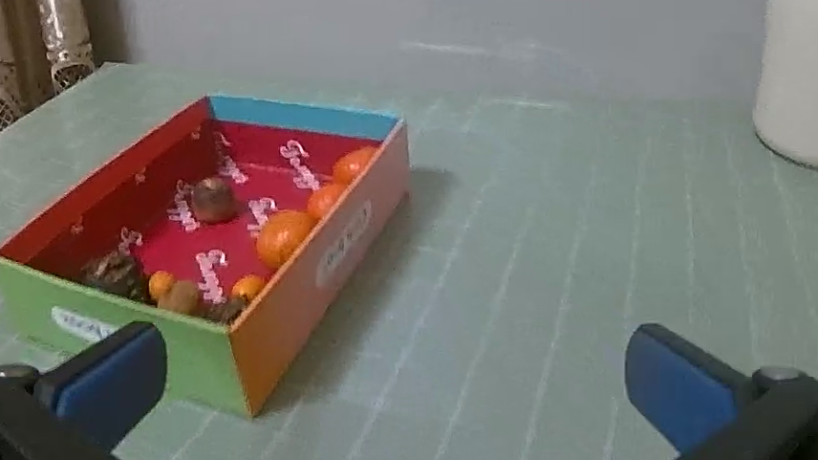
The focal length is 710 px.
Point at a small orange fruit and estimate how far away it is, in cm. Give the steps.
Pixel: (285, 222)
Edge pixels: (261, 258), (302, 211)
Size in pixels = √((302 − 261)² + (258 − 211)²) = 62 px
True size ≈ 3.8 cm
Distance = focal length × true size ÷ size in pixels = 710 × 3.8 ÷ 62 = 43.5 cm
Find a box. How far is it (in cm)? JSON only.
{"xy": [269, 148], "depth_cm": 54.1}
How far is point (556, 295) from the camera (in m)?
0.400
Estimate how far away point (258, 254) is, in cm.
41.7
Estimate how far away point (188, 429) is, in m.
0.316
